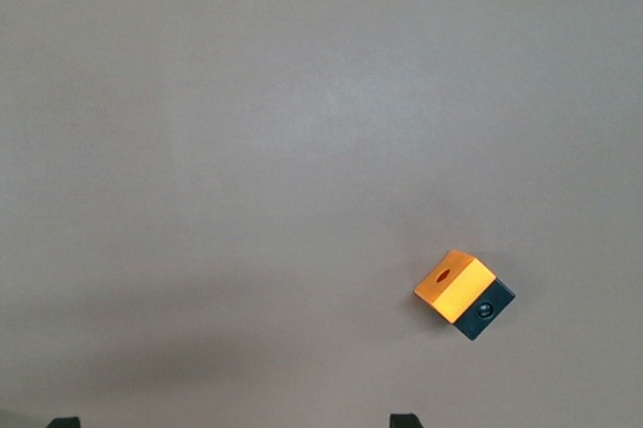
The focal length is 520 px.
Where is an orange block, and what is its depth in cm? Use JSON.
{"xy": [461, 277], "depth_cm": 57.6}
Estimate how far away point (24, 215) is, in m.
0.640
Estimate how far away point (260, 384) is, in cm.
66.4
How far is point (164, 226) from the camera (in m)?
0.643
